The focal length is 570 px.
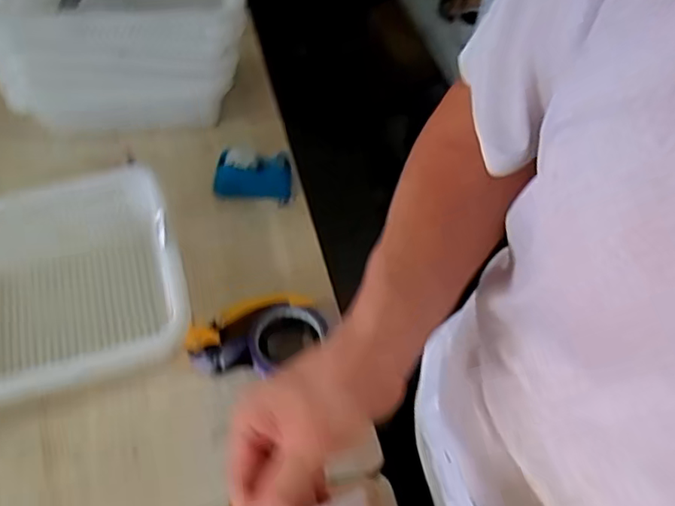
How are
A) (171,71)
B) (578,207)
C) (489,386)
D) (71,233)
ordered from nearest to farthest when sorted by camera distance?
(578,207), (489,386), (71,233), (171,71)

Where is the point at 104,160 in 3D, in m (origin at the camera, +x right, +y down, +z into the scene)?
(-0.413, -0.163, 0.963)

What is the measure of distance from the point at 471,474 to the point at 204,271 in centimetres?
49.0

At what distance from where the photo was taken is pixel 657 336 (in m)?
0.250

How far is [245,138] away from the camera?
3.279 ft

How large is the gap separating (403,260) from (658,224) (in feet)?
0.545

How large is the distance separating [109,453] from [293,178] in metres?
0.454

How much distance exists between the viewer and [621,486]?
0.291m

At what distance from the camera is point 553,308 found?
30.3 cm

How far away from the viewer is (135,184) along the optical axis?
719 millimetres

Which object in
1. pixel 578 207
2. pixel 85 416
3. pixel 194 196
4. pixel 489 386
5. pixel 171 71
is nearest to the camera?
pixel 578 207

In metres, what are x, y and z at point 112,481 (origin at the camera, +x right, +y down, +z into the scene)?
(-0.260, 0.262, 0.637)

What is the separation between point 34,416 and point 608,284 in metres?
0.620

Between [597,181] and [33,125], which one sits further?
[33,125]

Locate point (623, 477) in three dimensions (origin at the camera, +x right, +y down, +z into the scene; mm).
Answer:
(130, 103, 288)

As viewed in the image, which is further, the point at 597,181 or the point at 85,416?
the point at 85,416

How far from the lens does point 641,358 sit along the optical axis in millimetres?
262

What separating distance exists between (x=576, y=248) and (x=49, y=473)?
0.619 m

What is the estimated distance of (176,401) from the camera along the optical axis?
685 millimetres

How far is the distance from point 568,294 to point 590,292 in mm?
14

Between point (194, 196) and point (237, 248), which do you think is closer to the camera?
point (237, 248)

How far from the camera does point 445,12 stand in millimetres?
1359

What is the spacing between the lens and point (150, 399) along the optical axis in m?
0.677
